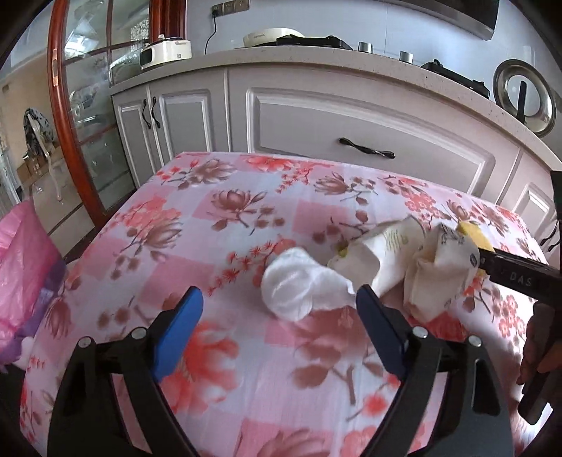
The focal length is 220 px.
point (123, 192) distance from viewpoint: 112.2 centimetres
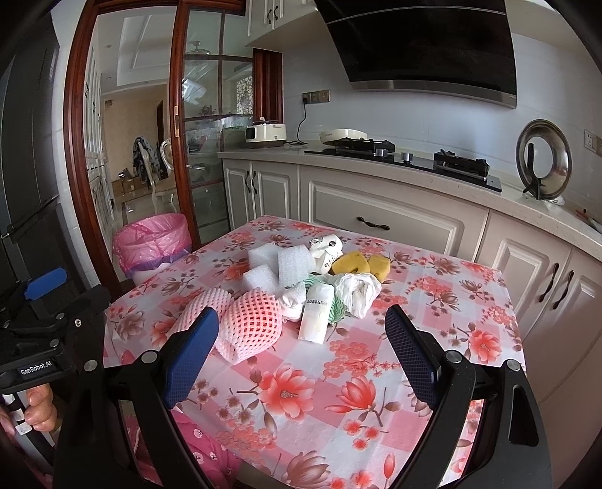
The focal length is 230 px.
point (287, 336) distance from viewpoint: 34.6 centimetres
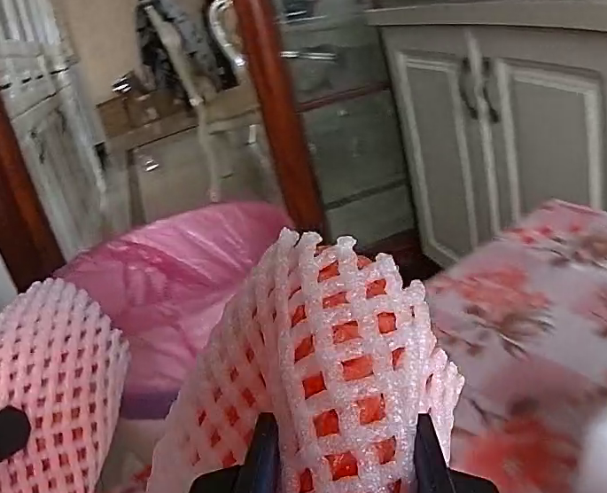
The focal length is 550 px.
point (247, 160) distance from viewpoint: 324.9 centimetres
